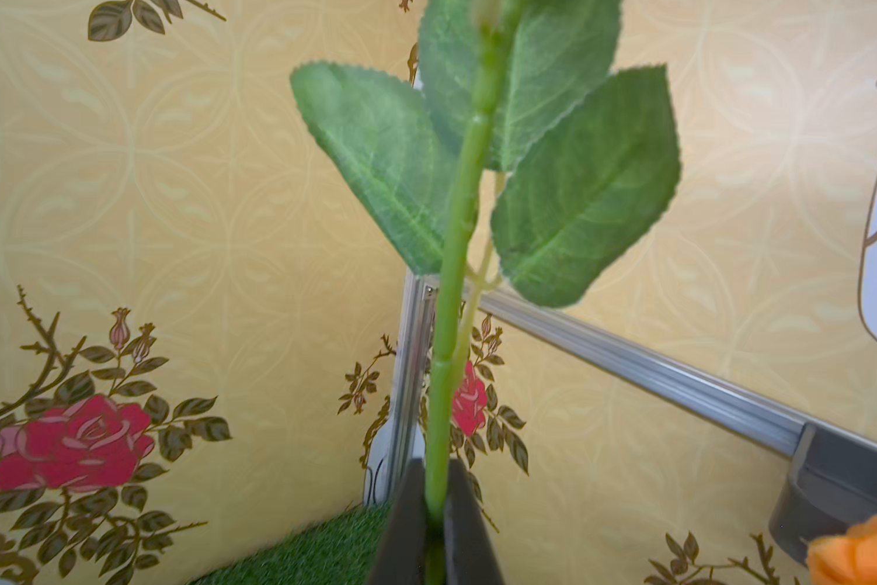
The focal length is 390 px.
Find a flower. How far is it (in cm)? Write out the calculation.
Pixel: (79, 448)
Edges: (74, 404), (74, 491)
Size in the image = 491 − 404 = 87 px
Real size ≈ 9.2 cm
Depth = focal length × real size ÷ size in the image = 390 × 9.2 ÷ 87 = 41.2 cm
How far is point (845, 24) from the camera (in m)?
0.318
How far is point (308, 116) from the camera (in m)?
0.089
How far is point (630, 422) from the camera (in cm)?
43.4
